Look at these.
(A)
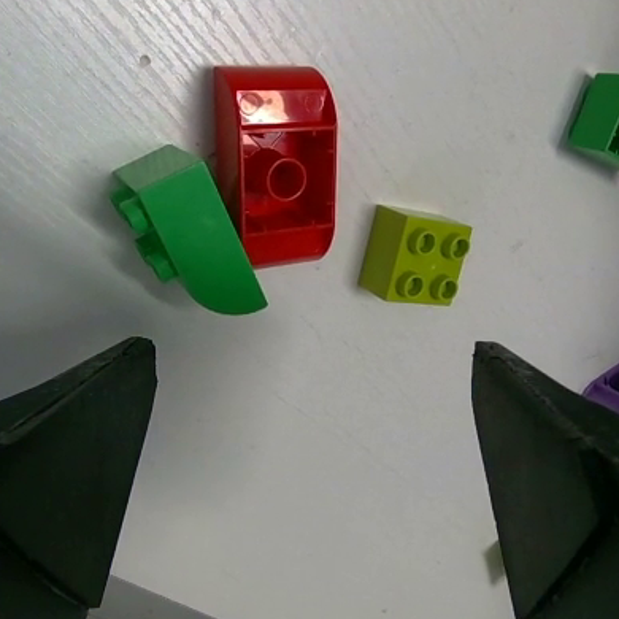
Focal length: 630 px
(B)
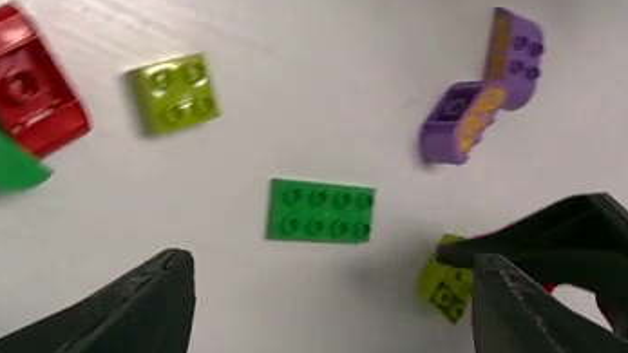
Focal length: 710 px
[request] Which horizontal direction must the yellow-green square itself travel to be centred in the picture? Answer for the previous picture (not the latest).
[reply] Left
